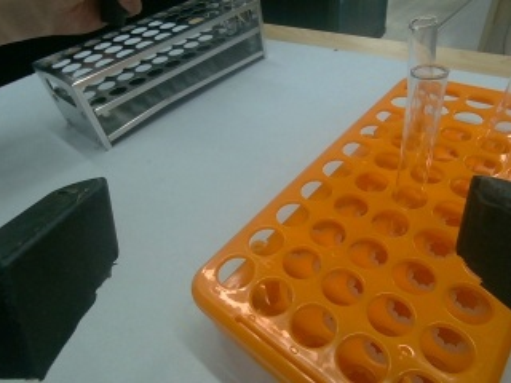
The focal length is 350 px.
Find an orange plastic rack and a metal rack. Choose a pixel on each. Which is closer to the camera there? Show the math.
Orange plastic rack: at (340, 289), depth ~ 15.5 cm
Metal rack: at (117, 77), depth ~ 34.7 cm
Compare the depths: 15.5 < 34.7
Answer: orange plastic rack
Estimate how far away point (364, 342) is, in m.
0.138
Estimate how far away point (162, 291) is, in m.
0.222
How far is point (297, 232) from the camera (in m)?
0.178
